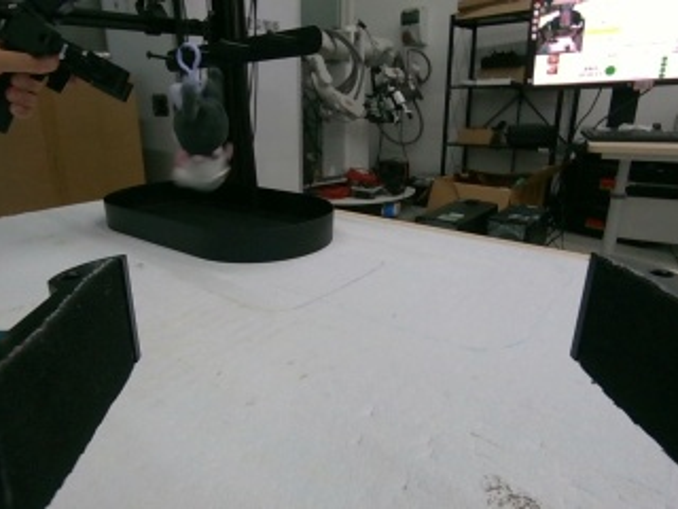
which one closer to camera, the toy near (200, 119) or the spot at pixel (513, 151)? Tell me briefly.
the toy near (200, 119)
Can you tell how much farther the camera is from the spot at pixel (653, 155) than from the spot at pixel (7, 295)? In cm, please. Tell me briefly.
88 centimetres farther.
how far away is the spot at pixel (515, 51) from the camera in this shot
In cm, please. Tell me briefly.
About 291 centimetres.
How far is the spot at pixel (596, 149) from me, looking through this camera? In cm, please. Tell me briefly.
About 126 centimetres from the camera.
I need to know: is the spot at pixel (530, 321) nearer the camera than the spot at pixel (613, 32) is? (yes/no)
Yes.
